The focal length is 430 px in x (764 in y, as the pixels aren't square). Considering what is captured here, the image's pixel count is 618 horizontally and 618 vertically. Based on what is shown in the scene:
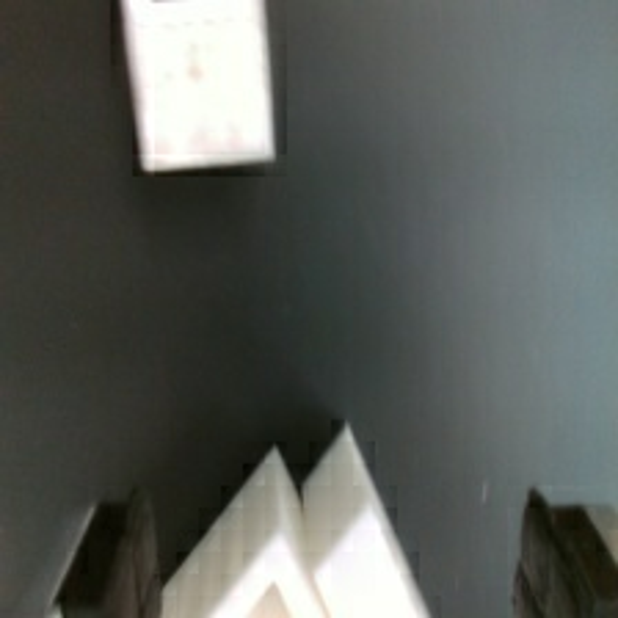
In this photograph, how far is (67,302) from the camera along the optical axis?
13.2 cm

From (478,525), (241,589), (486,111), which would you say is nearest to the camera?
(241,589)

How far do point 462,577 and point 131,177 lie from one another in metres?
0.140

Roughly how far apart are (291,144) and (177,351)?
51 millimetres

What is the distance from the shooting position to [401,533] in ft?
0.521

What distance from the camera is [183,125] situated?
0.331ft

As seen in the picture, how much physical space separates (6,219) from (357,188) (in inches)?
4.10

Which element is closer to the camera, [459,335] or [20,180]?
[20,180]

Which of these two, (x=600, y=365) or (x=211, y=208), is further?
(x=600, y=365)

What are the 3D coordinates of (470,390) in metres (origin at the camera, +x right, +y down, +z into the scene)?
(0.056, 0.017, 0.154)

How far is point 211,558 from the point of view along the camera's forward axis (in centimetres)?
13.8

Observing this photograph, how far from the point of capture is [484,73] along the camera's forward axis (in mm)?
139

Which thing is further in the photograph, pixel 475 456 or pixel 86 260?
pixel 475 456

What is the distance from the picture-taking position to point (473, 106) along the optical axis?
0.140 m

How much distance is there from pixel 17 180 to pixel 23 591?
0.249 ft

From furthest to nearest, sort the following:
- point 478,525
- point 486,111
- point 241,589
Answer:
1. point 478,525
2. point 486,111
3. point 241,589

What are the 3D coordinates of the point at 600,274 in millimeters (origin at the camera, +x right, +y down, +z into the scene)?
(102, -6, 155)

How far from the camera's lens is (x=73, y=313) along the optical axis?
133 mm

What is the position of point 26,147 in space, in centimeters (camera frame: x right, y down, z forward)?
(-8.2, -2.5, 12.5)

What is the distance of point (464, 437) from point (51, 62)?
14.8 cm

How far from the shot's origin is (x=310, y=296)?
142 mm

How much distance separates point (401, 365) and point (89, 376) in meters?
0.101

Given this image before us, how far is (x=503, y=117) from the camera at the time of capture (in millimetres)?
142
